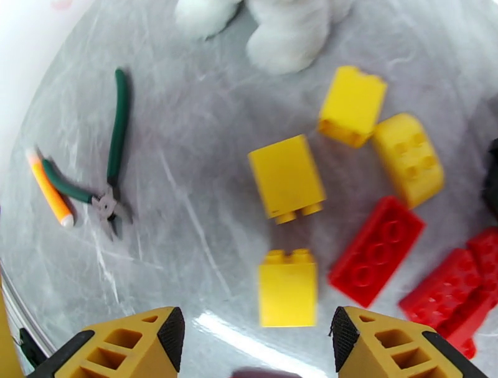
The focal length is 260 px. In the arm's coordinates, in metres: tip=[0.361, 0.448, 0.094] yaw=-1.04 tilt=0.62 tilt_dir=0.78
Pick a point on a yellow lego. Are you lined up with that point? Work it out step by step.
Yellow lego: pixel (287, 277)
Where the gripper would land, going straight down: (274, 289)
Error right in the picture ≈ 0.006 m
Error up in the picture ≈ 0.007 m
Picture right, in the arm's axes = (cos(yaw), sin(yaw)) = (cos(-1.04), sin(-1.04)) = (0.506, -0.862)
Picture up, in the arm's axes = (-sin(yaw), cos(yaw)) = (0.862, 0.506)
Move = error right × picture right + error up × picture up = 0.006 × (0.506, -0.862) + 0.007 × (0.862, 0.506) = (0.009, -0.002) m
Target = tip + move = (0.361, 0.448) + (0.009, -0.002) = (0.370, 0.446) m
Length of the move = √(0.009² + (-0.002)²) = 0.009 m
Lined up (within 0.02 m)? 0.009 < 0.02, so yes
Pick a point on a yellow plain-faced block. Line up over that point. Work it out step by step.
Yellow plain-faced block: pixel (353, 102)
Where the gripper would land, going straight down: (274, 289)
Error right in the picture ≈ 0.048 m
Error up in the picture ≈ 0.106 m
Picture right, in the arm's axes = (cos(yaw), sin(yaw)) = (cos(-1.04), sin(-1.04)) = (0.506, -0.862)
Picture up, in the arm's axes = (-sin(yaw), cos(yaw)) = (0.862, 0.506)
Move = error right × picture right + error up × picture up = 0.048 × (0.506, -0.862) + 0.106 × (0.862, 0.506) = (0.116, 0.012) m
Target = tip + move = (0.361, 0.448) + (0.116, 0.012) = (0.477, 0.460) m
Length of the move = √(0.116² + 0.012²) = 0.117 m
Already lined up (within 0.02 m)? 0.117 ≥ 0.02, so no
